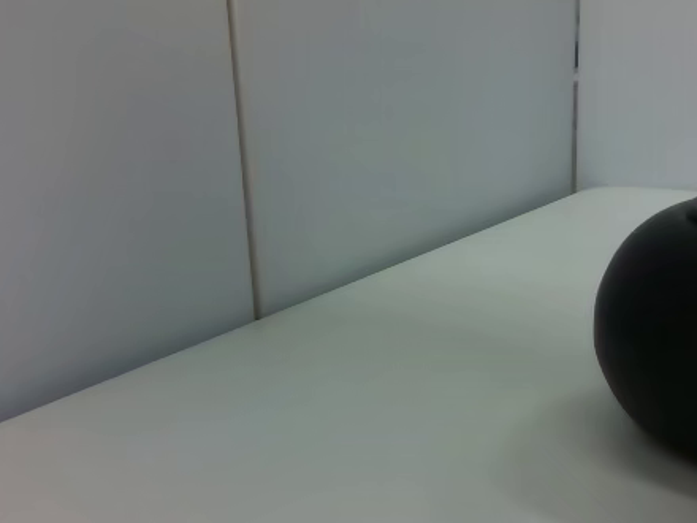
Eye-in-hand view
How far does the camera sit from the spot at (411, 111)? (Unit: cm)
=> 63.8 cm
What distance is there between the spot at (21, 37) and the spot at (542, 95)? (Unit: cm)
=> 46.8 cm
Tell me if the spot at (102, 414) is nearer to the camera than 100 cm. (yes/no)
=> yes
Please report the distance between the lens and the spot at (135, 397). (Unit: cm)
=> 44.2 cm
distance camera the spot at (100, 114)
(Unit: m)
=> 0.445 m
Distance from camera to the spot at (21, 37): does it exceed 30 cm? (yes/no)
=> yes
